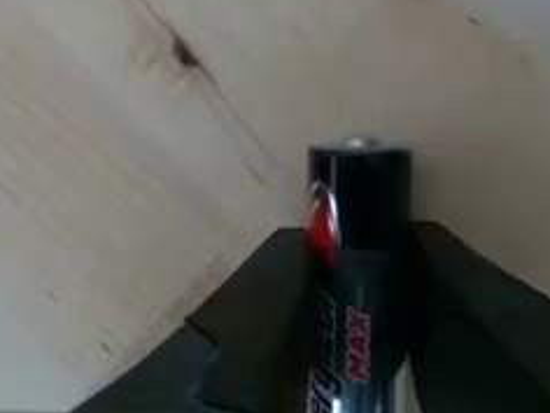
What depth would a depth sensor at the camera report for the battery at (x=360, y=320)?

Approx. 3 in.

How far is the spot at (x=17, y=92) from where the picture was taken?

Approx. 3 in.

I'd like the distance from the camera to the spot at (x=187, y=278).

Approx. 4 in.

